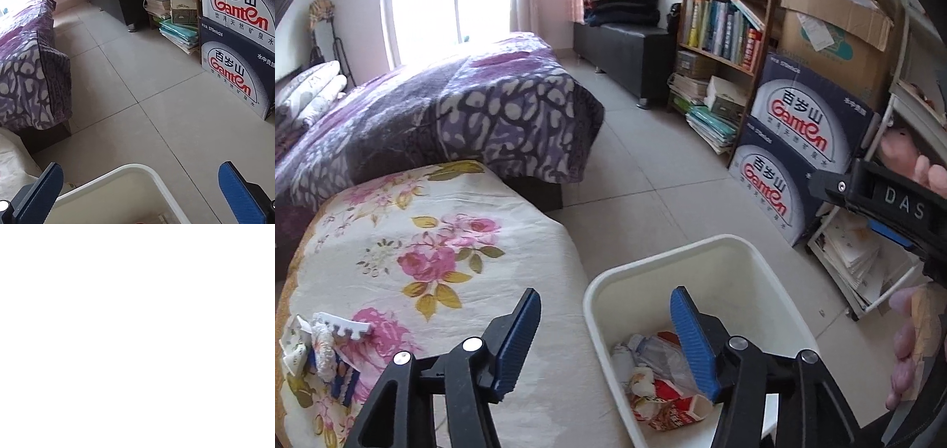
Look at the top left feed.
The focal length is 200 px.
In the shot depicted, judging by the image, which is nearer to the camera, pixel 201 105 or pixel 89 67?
pixel 201 105

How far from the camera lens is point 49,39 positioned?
2.234 feet

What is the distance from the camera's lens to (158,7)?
932mm

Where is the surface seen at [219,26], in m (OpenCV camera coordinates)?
(0.273, -0.284, 0.577)

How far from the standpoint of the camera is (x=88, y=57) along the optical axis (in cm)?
108.6

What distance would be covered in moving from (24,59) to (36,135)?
284mm

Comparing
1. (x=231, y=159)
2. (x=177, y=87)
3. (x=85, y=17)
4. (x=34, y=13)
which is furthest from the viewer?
(x=85, y=17)

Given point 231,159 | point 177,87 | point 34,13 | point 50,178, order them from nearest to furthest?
1. point 50,178
2. point 231,159
3. point 177,87
4. point 34,13

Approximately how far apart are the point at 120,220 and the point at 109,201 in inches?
4.25

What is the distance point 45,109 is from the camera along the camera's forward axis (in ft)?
1.672

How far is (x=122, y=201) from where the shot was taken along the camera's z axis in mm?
322

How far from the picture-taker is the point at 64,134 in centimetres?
69.0

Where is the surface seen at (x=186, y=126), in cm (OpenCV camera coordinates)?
(16.2, 4.8, 63.7)

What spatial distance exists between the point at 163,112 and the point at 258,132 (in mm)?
340

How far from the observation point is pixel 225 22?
1.809 feet

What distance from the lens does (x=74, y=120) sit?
0.759 m

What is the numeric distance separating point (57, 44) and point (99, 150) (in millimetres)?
1092

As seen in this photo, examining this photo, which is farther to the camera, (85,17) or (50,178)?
(85,17)

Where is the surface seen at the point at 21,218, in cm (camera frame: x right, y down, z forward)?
(-4.8, 4.3, 6.2)

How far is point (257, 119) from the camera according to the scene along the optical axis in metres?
0.588

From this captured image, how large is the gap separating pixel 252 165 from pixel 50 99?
24.20 inches

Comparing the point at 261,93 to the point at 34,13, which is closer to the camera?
the point at 261,93

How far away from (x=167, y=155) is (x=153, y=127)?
11.9 centimetres
